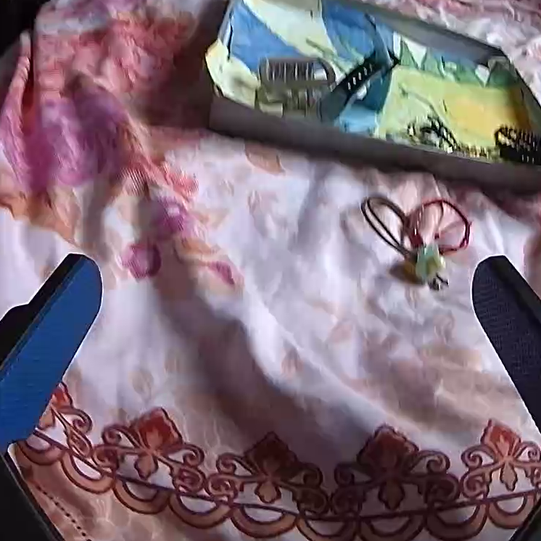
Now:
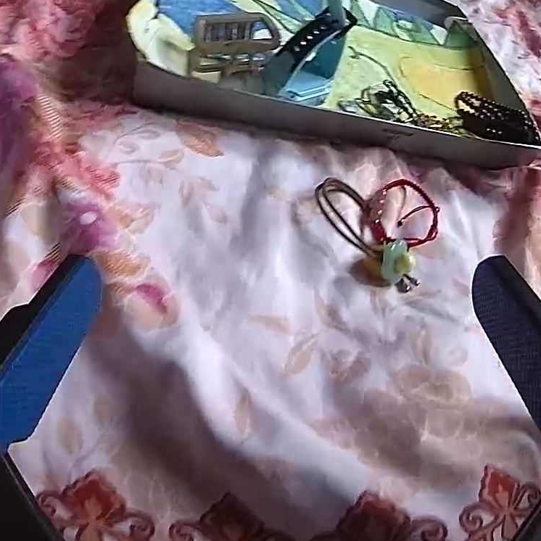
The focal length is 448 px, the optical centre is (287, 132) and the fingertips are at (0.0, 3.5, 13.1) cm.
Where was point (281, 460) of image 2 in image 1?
[317, 398]
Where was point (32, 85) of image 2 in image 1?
[122, 111]
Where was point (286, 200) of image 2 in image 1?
[337, 211]
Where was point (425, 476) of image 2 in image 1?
[436, 424]
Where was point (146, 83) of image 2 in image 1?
[221, 112]
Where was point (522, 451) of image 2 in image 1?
[526, 416]
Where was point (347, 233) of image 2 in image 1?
[389, 239]
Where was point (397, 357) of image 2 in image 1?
[422, 336]
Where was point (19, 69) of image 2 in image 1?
[110, 97]
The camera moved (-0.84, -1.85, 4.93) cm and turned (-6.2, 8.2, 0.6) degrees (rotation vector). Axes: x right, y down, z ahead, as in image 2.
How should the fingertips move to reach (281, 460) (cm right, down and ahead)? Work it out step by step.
In image 1: (317, 398)
Lens distortion: too large to triangulate
Depth by eye ~ 12.2 cm
Right of the camera ~ -0.2 cm
Down from the camera ~ 11.1 cm
Offset = (right, down, depth) - fingertips = (-0.2, 11.1, 12.2) - (0.0, 3.5, 13.1) = (-0.2, 7.6, -0.9) cm
Is that point where the fingertips would close? no
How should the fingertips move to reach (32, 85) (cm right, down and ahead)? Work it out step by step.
In image 1: (122, 111)
Lens distortion: too large to triangulate
Depth by eye ~ 23.8 cm
Right of the camera ~ -15.4 cm
Down from the camera ~ -2.9 cm
Offset = (right, down, depth) - fingertips = (-15.4, -2.9, 23.8) - (0.0, 3.5, 13.1) = (-15.4, -6.4, 10.7) cm
Is that point where the fingertips would close? no
